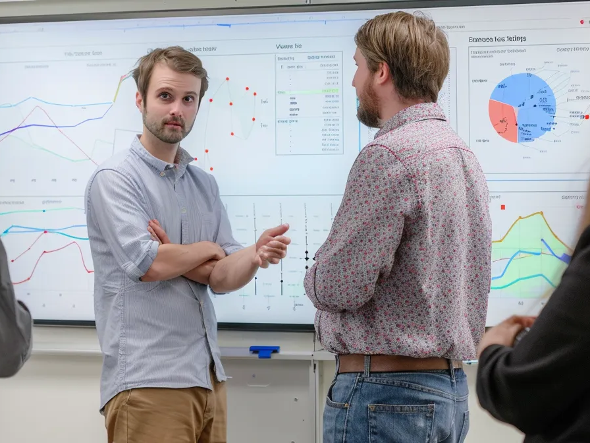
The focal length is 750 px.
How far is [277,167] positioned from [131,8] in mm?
842

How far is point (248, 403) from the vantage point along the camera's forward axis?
281cm

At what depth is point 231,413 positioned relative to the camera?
281 cm

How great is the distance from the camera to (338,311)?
177cm

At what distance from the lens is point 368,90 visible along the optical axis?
1.87 metres

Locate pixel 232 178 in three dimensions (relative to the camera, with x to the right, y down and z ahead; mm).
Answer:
(-234, -162, 2819)

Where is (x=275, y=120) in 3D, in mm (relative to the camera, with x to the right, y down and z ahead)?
(-73, -374, 2796)

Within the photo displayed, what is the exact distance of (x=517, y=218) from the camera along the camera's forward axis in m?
2.76

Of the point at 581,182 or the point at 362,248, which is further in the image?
the point at 581,182

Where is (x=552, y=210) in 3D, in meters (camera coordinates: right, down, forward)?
(0.91, -0.04, 2.75)

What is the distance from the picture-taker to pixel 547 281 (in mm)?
2785

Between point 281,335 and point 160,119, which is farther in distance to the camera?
point 281,335

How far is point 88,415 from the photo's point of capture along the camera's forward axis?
294cm

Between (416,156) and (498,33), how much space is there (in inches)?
50.2

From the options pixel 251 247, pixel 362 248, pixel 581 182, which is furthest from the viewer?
pixel 581 182

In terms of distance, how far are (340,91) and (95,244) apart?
3.67 ft

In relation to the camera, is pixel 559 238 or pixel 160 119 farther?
pixel 559 238

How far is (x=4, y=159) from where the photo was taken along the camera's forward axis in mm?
2919

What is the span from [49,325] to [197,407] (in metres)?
1.09

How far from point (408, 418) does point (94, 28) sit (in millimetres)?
1943

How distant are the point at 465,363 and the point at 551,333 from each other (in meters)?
1.72

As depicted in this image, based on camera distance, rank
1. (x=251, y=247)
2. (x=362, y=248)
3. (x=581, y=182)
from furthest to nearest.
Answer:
(x=581, y=182) → (x=251, y=247) → (x=362, y=248)

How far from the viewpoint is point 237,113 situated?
9.22 ft
